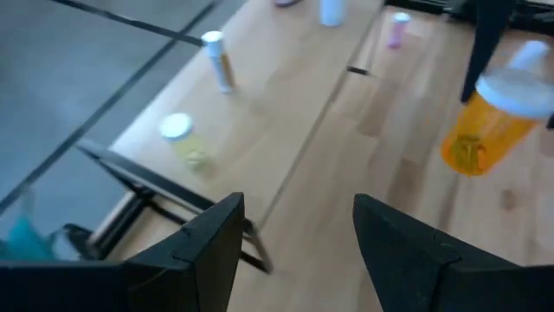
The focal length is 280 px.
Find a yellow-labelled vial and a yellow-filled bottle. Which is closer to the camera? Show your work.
Yellow-labelled vial: pixel (176, 126), depth ≈ 24.0 cm
Yellow-filled bottle: pixel (511, 104), depth ≈ 16.4 cm
Compare the depths: 16.4 < 24.0
Closer to the camera: yellow-filled bottle
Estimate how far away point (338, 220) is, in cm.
39.9
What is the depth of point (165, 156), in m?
0.298
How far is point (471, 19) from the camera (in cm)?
58.0
